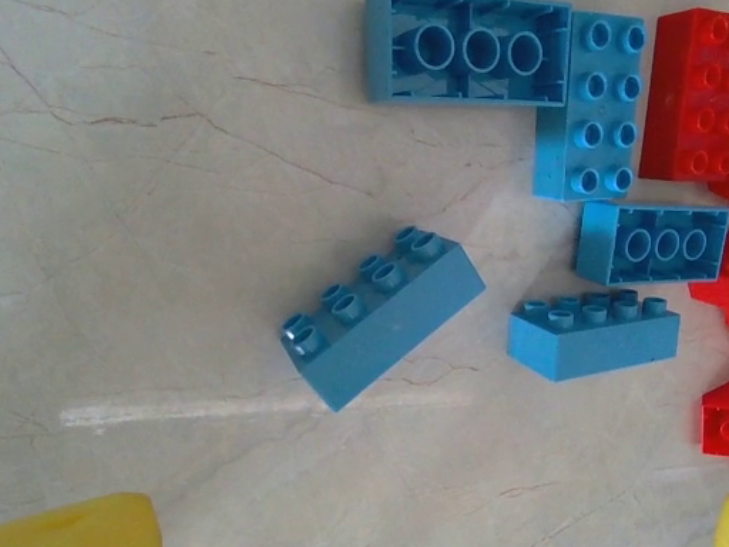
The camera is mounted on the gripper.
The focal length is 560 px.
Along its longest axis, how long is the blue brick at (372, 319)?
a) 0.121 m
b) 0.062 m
b
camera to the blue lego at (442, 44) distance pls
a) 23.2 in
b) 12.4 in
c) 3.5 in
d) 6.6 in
d
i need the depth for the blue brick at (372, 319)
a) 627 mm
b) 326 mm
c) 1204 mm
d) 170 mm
d
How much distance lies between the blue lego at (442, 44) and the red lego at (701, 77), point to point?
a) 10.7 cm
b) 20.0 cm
a
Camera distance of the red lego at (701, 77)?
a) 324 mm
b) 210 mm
b
